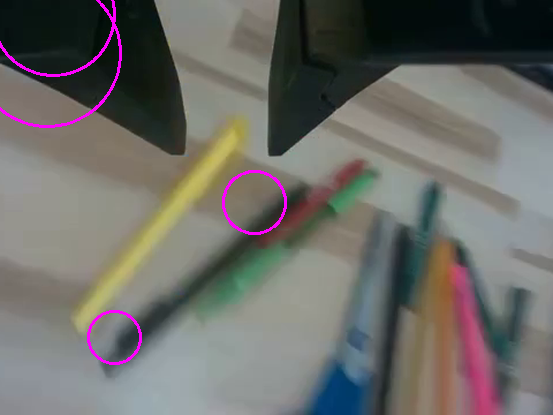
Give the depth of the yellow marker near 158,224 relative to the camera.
About 0.195 m
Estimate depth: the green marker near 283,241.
About 0.220 m
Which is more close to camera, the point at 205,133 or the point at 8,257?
The point at 8,257
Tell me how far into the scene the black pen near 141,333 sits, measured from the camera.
About 0.190 m
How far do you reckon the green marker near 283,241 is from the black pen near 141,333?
About 0.092 m
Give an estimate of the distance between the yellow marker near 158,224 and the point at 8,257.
About 0.071 m
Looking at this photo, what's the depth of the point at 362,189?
About 0.237 m
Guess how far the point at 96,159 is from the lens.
About 0.190 m
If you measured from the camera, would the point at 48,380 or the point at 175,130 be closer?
The point at 175,130
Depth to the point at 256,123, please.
About 0.222 m
